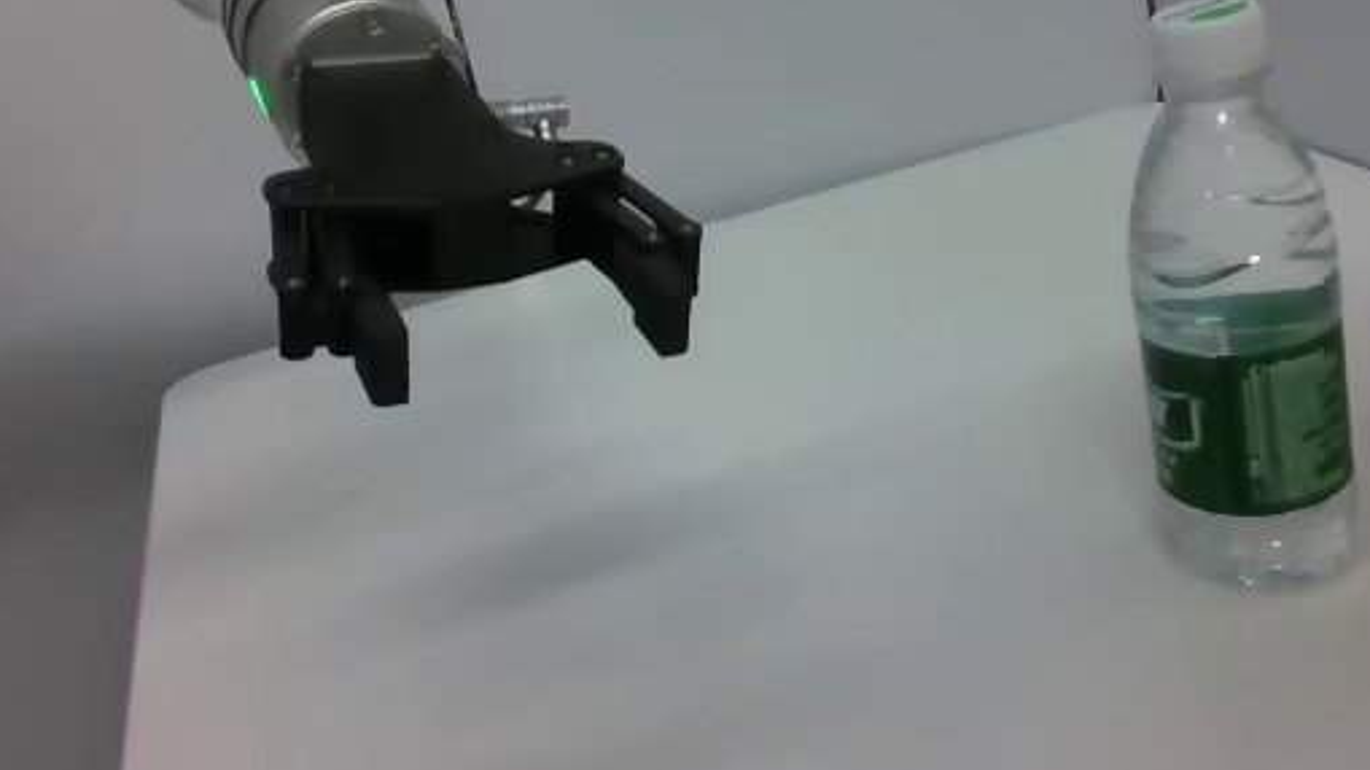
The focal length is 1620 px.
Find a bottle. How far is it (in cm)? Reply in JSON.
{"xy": [1234, 243], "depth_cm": 46.4}
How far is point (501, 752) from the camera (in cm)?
49.3
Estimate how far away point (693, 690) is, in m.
0.504
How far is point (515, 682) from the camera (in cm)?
52.7
